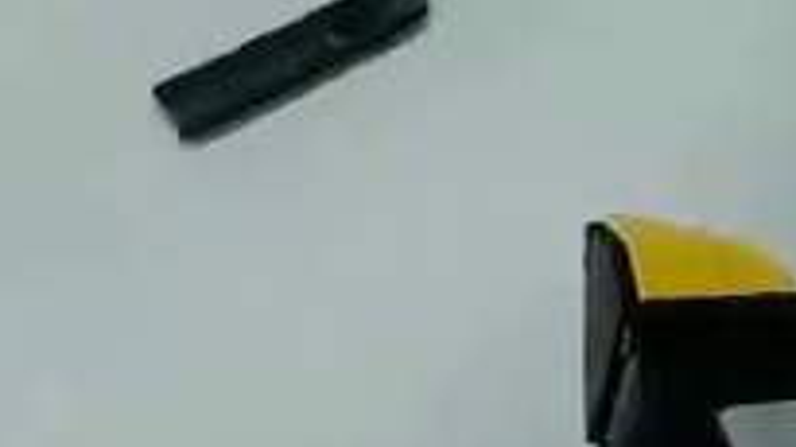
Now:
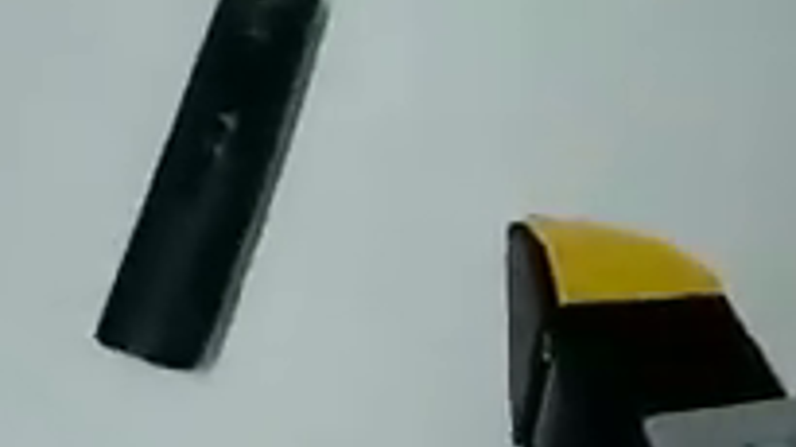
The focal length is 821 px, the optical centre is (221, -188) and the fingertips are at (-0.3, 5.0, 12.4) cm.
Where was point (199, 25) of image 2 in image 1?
out of view
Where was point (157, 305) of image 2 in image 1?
[217, 93]
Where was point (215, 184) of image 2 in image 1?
[296, 59]
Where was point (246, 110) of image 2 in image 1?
[343, 38]
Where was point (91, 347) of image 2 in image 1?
[147, 95]
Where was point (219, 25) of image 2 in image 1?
out of view
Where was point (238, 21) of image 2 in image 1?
out of view
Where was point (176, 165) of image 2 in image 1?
[284, 37]
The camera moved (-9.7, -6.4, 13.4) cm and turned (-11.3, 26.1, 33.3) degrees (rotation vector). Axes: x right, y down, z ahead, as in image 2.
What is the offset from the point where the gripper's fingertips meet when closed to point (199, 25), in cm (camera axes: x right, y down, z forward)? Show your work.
Same point in image 1: out of view, so can't triangulate
Estimated depth ≈ 31.9 cm
Right of the camera = (x − centre x) × depth / focal length = (199 − 221) × 31.9 / 821 = -0.9 cm
Down from the camera = (y − centre y) × depth / focal length = (25 − (-188)) × 31.9 / 821 = 8.3 cm
From the fingertips = (right, down, depth) − fingertips = (-0.9, 8.3, 31.9) − (-0.3, 5.0, 12.4) = (-0.6, 3.3, 19.5) cm
Between the fingers? no
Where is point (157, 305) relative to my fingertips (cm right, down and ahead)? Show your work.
Same point in image 1: (217, 93)
Lens distortion: too large to triangulate
Estimated depth ≈ 23.5 cm
Right of the camera ≈ -2.1 cm
Down from the camera ≈ 16.2 cm
From the fingertips = (right, down, depth) − fingertips = (-2.1, 16.2, 23.5) − (-0.3, 5.0, 12.4) = (-1.8, 11.2, 11.1) cm
Between the fingers? no
